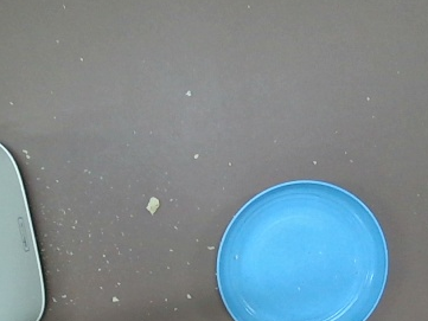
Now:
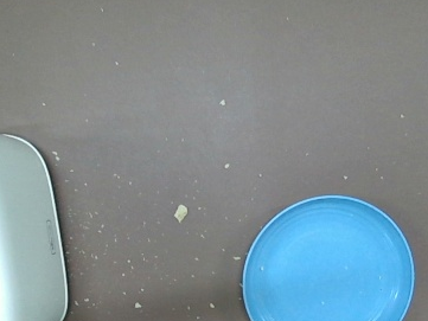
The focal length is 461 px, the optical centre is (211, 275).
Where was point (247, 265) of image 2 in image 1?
[220, 254]
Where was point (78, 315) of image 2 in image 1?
[57, 312]
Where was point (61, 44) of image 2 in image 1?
[25, 42]
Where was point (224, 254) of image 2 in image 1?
[198, 244]
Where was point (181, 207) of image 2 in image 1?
[153, 200]
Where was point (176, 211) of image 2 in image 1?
[148, 204]
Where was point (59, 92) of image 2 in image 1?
[26, 91]
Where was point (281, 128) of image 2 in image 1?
[248, 116]
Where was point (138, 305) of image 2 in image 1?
[115, 299]
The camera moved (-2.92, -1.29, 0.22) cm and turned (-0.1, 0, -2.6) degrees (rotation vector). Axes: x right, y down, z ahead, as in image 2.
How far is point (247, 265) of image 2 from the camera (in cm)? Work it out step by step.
Match in image 1: (220, 254)
Lens distortion: small
Without the rotation = (220, 254) rotated by (0.1, 0, 2.6) degrees = (221, 254)
Shift in x = 221 - 247 = -26 px
Pixels from centre = 221 - 211 = 10 px
Depth = (focal length * move right - pixels from centre * move ahead) / shift = (461 * (-2.92) - 10 * 0.22) / (-26) = (-1346.12 - 2.2) / (-26) = -1348.32 / (-26) = 51.9 cm
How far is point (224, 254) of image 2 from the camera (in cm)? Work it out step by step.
Match in image 1: (198, 244)
Lens distortion: small
Without the rotation = (198, 244) rotated by (0.1, 0, 2.6) degrees = (199, 243)
Shift in x = 199 - 224 = -25 px
Pixels from centre = 199 - 211 = -12 px
Depth = (focal length * move right - pixels from centre * move ahead) / shift = (461 * (-2.92) - (-12) * 0.22) / (-25) = (-1346.12 - (-2.64)) / (-25) = -1343.48 / (-25) = 53.7 cm
